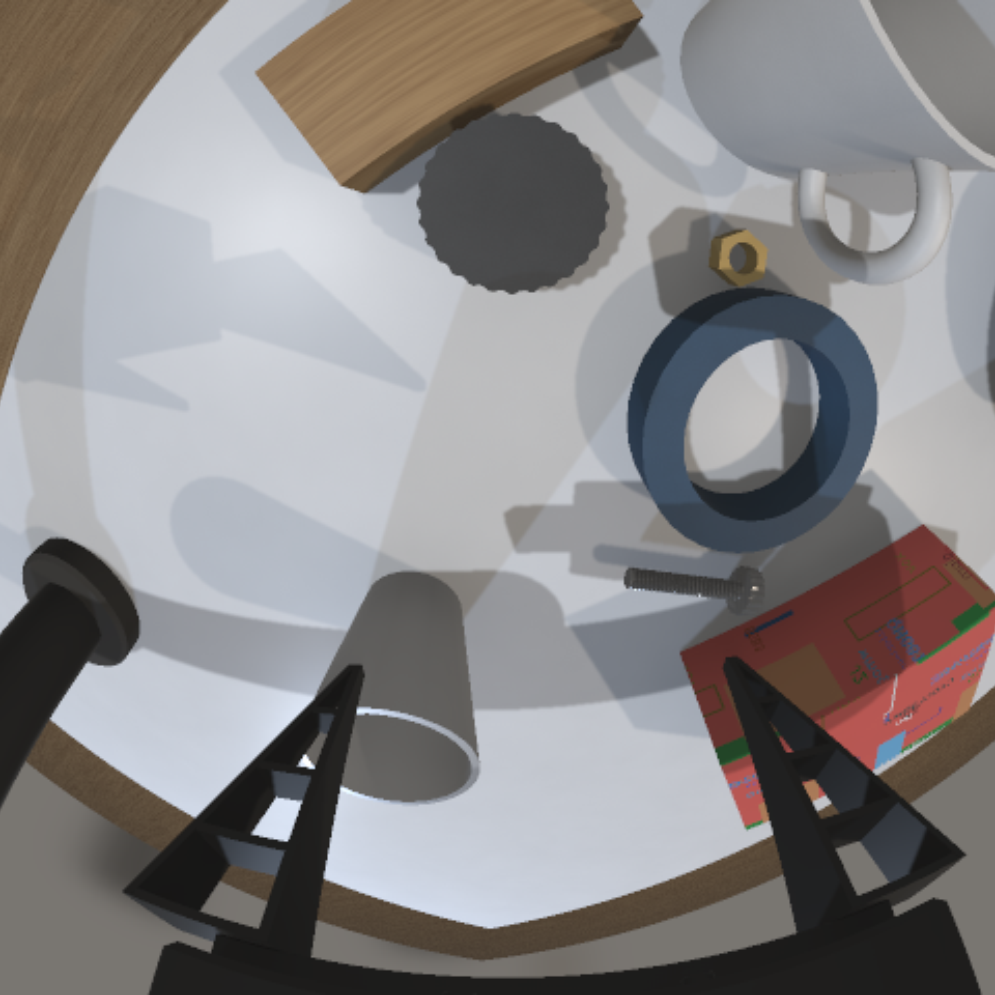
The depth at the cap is 13.4 cm.
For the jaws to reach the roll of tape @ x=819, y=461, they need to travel 12.6 cm right, 2.5 cm up and 8.7 cm forward.
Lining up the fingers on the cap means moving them 0.9 cm left and 11.5 cm up.
